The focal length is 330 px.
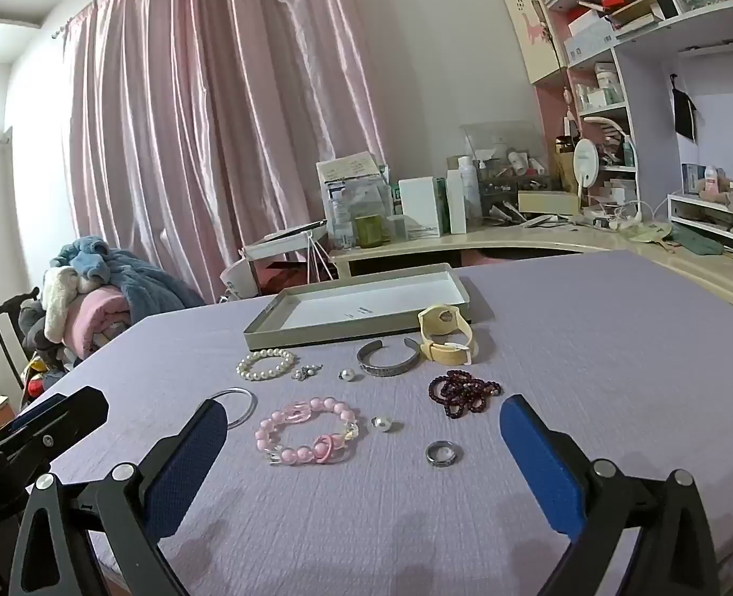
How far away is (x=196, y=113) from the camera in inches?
41.89

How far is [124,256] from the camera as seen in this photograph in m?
1.12

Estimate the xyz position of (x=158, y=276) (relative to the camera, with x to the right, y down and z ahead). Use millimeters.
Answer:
(-890, -97, 1209)

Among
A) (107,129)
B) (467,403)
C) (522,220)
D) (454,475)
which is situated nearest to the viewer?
(454,475)

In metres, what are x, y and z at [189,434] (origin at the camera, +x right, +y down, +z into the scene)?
(-0.051, 0.039, 0.078)

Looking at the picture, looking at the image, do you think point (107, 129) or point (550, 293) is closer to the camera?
point (550, 293)

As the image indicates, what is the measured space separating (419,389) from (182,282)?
1360 millimetres

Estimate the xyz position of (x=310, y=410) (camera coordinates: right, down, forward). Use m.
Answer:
(-0.051, 0.102, 0.284)

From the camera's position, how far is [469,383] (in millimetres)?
268

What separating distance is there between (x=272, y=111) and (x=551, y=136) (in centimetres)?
114.2

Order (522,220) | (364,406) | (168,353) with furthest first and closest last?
1. (522,220)
2. (168,353)
3. (364,406)

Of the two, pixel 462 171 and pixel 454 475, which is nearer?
pixel 454 475

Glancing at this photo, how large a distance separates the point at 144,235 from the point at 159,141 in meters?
0.45

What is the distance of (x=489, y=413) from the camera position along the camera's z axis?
237 millimetres

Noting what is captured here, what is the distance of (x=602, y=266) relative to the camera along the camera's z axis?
0.48 metres

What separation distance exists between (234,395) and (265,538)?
0.19 metres

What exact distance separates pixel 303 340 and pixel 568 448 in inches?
14.38

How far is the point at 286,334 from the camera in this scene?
16.10 inches

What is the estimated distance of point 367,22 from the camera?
3.321 ft

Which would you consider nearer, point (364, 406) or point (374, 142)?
point (364, 406)

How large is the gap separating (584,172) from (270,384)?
1.12m

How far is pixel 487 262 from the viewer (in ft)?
2.88

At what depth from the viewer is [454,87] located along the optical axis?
1.10 meters
